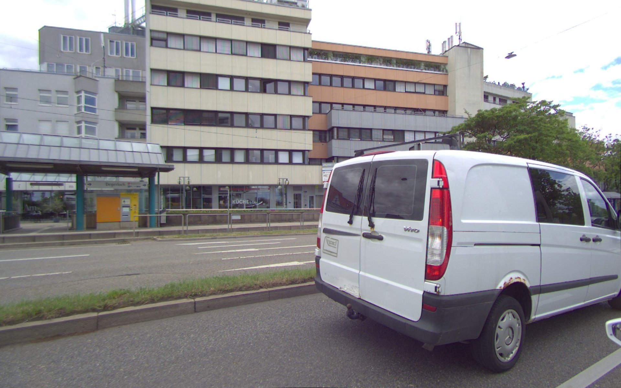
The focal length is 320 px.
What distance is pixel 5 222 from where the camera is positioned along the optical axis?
55.8 ft

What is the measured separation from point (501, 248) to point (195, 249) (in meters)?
8.68

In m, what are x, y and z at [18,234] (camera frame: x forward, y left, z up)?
(13.78, 12.73, -1.61)

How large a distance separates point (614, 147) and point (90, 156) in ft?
268

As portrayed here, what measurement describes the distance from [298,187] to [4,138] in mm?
26423

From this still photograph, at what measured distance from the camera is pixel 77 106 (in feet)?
108

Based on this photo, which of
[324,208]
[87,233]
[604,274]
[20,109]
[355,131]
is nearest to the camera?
[324,208]

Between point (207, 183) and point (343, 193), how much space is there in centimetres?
3524

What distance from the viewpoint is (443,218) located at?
7.92 feet

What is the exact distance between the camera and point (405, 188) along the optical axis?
2.38 meters

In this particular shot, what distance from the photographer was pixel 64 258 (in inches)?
315

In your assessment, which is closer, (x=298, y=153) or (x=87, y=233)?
(x=87, y=233)

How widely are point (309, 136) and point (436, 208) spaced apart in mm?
34982

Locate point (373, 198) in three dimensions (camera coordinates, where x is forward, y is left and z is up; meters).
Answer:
(4.30, -0.81, -0.02)

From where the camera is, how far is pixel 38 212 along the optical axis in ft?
92.5

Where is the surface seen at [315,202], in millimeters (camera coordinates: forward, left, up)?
(3709, -36, -71)

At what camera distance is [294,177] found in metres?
36.2

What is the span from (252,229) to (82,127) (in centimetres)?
2584

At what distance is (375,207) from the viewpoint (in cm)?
384

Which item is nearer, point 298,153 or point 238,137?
point 238,137

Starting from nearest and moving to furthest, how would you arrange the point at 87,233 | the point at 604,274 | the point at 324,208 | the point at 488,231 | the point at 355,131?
1. the point at 488,231
2. the point at 324,208
3. the point at 604,274
4. the point at 87,233
5. the point at 355,131

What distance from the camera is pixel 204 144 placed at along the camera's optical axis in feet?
111

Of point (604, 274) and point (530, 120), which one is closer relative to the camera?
point (604, 274)
